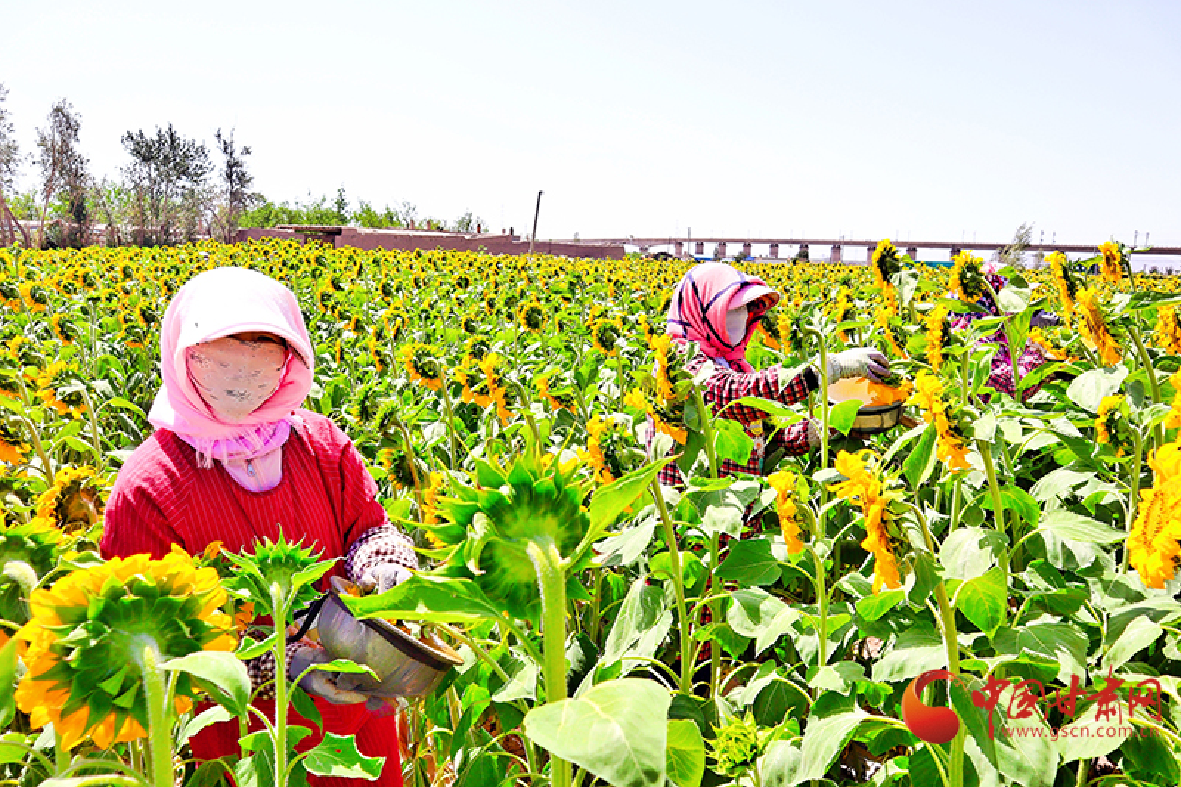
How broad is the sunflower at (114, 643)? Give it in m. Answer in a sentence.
The estimated width of the sunflower at (114, 643) is 0.25 metres.
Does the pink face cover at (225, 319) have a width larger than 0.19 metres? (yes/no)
yes
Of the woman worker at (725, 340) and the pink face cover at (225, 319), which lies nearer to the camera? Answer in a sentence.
Depth-wise, of the woman worker at (725, 340) and the pink face cover at (225, 319), the nearer is the pink face cover.
